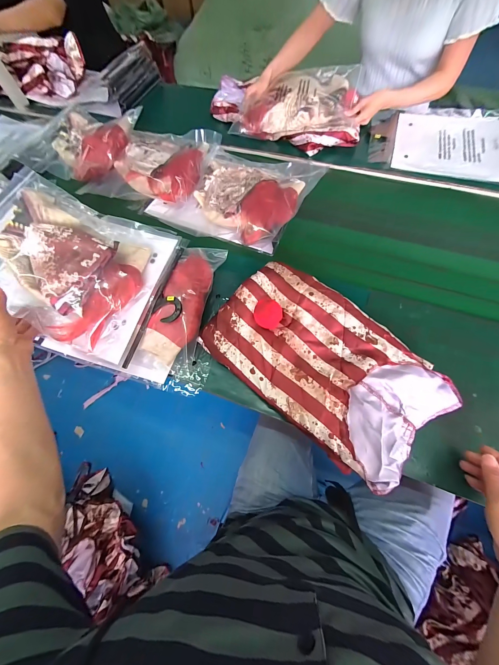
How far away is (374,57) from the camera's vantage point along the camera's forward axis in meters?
0.819

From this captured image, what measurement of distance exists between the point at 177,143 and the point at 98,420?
1215mm

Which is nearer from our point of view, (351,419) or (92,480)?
(351,419)

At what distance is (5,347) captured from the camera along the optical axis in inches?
15.45

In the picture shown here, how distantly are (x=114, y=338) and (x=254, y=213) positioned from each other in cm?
39.6

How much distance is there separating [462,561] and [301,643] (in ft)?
3.750

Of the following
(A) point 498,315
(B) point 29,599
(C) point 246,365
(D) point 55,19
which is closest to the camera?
(B) point 29,599

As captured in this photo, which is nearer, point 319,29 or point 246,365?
point 246,365

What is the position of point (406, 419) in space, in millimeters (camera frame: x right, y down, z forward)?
(257, 143, 413)

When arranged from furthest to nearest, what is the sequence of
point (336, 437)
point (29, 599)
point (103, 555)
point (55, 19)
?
point (55, 19) > point (103, 555) > point (336, 437) > point (29, 599)

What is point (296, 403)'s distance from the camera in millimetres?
427

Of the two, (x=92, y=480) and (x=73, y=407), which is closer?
(x=92, y=480)

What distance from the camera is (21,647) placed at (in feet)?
0.643

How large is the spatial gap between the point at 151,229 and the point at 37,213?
0.223 meters

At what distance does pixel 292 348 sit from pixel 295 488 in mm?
338

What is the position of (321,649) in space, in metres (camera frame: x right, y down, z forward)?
(0.050, 0.219, 0.174)

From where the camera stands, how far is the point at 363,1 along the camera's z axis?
754 mm

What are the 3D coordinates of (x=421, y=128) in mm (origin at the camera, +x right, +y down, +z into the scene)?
(547, -647, 798)

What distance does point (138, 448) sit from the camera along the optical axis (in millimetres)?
1174

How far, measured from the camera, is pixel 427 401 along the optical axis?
1.327 feet

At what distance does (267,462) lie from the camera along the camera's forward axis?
1.898 feet

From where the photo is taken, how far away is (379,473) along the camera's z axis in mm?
380

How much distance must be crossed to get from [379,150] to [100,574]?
61.76 inches
